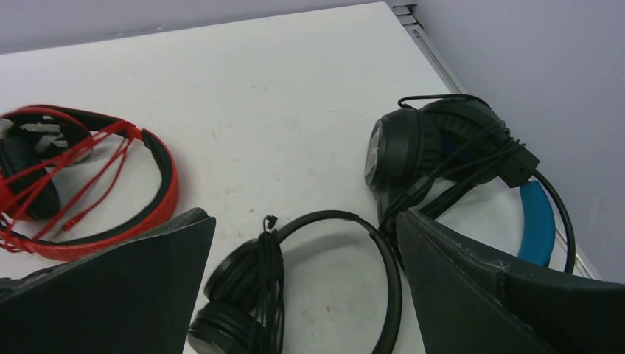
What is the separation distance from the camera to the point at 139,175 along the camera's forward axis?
377mm

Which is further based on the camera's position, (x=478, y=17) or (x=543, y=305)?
(x=478, y=17)

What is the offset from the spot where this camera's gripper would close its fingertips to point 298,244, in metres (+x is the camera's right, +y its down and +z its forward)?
(-0.009, 0.053, 0.186)

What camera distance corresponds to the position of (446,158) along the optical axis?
280 mm

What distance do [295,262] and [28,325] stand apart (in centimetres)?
28.0

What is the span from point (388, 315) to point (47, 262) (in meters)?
0.337

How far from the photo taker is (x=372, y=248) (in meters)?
0.334

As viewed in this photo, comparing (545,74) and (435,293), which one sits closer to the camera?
(435,293)

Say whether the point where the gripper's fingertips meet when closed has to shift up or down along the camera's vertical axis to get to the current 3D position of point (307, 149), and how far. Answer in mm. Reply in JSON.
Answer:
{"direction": "up", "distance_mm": 52}

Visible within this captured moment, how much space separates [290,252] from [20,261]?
27.3 cm

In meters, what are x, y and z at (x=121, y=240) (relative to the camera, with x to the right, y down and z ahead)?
(-0.174, 0.059, 0.293)

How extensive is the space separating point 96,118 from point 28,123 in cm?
6.0

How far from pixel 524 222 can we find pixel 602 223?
98mm

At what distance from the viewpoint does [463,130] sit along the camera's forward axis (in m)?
0.301

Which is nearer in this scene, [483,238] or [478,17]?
[483,238]

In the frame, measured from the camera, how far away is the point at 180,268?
0.376 ft

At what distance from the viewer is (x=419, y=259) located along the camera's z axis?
0.122 m

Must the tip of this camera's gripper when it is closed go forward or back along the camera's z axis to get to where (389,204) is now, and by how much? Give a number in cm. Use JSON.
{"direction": "forward", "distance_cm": 14.2}

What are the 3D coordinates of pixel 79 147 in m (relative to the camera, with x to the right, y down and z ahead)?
(-0.247, -0.031, 0.339)

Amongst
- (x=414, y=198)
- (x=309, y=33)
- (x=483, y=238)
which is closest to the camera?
(x=414, y=198)

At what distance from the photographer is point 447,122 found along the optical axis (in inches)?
12.14

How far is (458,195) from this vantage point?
12.01 inches

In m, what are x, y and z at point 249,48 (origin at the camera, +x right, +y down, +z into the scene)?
(-0.096, -0.203, 0.507)

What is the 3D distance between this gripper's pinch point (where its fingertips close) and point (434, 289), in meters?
0.064

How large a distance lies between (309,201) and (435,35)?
1.354 ft

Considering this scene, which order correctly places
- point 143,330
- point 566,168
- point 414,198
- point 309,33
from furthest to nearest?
point 309,33
point 566,168
point 414,198
point 143,330

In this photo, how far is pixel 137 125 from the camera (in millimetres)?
419
